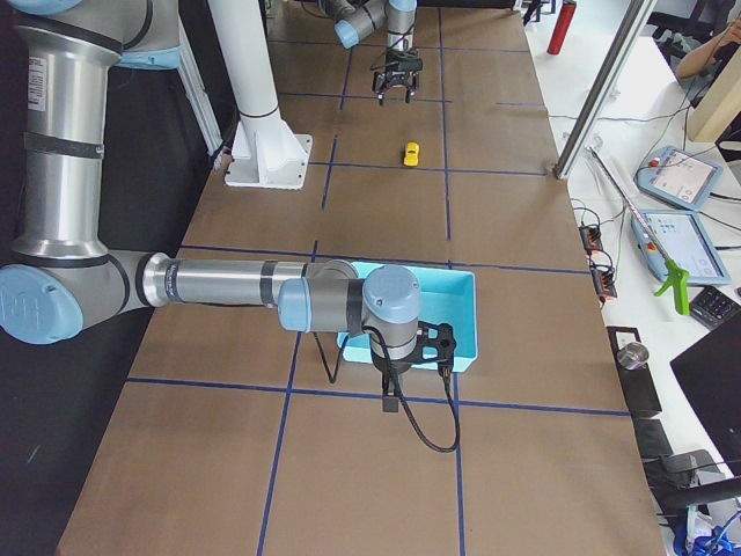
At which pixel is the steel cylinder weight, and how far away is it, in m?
(632, 356), 1.084 m
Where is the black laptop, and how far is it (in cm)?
(709, 372), 90.3 cm
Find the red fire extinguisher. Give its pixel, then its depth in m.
(563, 21), 1.991 m
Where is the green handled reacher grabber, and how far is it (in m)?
(677, 277), 1.231 m
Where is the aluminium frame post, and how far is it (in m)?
(592, 118), 1.245 m
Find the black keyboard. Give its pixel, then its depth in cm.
(711, 307), 125.4 cm
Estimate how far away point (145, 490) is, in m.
0.903
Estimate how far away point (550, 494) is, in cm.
89.5
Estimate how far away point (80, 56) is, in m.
0.540
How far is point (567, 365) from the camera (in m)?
1.060
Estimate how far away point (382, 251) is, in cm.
126.1
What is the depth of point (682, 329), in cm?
123.3
